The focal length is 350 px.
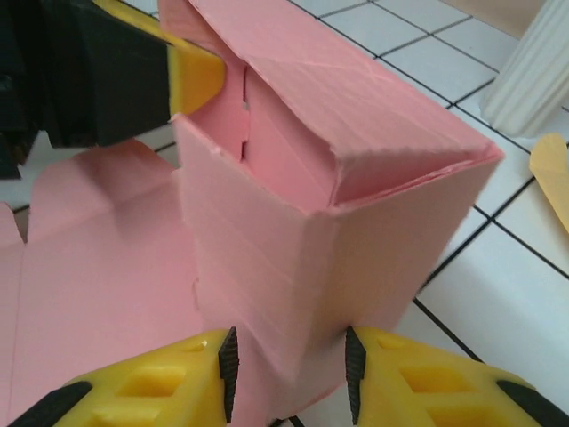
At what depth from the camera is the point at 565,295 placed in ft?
0.747

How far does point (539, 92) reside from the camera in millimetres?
285

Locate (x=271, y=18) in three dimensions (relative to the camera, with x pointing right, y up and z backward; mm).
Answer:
(-4, 65, -114)

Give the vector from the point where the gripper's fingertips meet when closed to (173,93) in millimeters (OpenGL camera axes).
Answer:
(-53, 91, -69)

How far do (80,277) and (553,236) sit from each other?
1.057ft

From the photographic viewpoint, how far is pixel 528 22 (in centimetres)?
45.3

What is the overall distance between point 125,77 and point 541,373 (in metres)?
0.264

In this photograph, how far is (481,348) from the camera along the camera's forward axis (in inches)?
7.94

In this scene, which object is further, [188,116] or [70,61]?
[188,116]

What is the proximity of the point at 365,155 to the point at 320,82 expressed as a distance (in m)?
0.029

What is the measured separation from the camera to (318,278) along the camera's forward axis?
2.90 inches

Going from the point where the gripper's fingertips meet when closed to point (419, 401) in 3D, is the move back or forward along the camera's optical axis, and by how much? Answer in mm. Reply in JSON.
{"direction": "back", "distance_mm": 36}

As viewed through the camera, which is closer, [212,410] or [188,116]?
[212,410]

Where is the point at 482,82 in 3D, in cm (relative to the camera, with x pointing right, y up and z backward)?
(21.3, 14.5, -37.4)

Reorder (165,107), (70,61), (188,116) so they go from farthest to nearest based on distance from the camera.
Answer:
(188,116), (165,107), (70,61)

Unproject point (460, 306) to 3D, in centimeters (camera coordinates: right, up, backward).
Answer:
(11.0, -5.5, -21.6)

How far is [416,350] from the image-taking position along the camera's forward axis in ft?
0.244

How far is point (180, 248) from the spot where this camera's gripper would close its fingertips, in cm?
14.2

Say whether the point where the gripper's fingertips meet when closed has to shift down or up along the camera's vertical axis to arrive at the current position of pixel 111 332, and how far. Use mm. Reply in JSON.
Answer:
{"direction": "down", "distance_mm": 26}

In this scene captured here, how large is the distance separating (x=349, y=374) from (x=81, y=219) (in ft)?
0.666

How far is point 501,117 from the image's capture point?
0.316 meters

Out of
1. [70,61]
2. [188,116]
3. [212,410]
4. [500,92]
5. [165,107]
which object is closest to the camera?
[212,410]

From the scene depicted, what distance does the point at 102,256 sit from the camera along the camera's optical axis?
210 mm

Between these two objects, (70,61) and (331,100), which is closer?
(331,100)

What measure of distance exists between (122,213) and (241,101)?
11.1 centimetres

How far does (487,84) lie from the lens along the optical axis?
1.223 ft

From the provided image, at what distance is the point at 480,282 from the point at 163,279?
0.658ft
